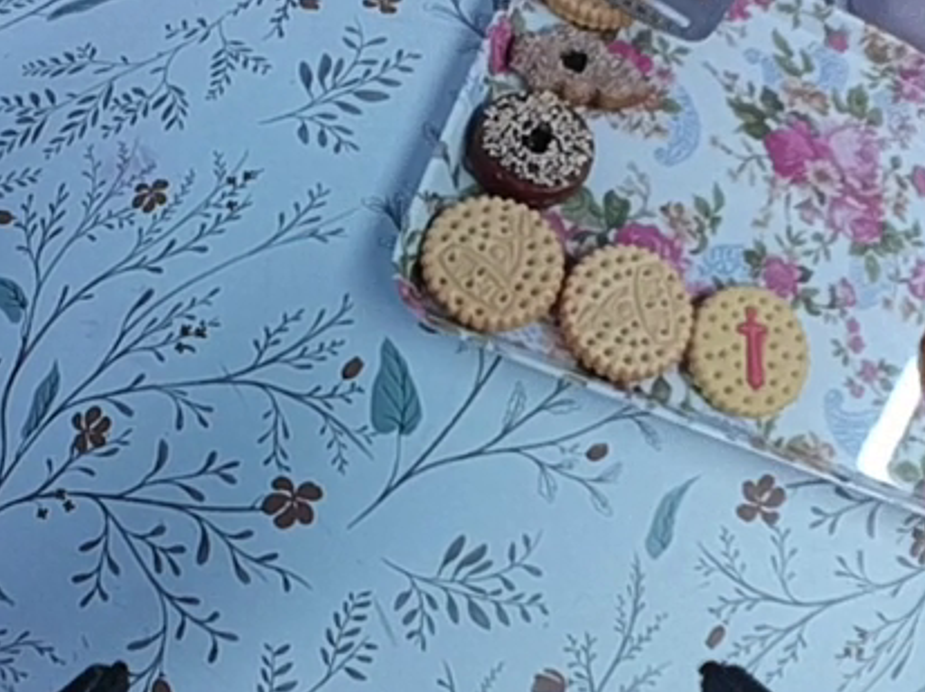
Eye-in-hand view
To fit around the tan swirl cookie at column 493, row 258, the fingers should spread 5 centimetres.
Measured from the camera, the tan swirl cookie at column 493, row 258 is 26 centimetres away.
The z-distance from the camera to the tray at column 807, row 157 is 28 centimetres.
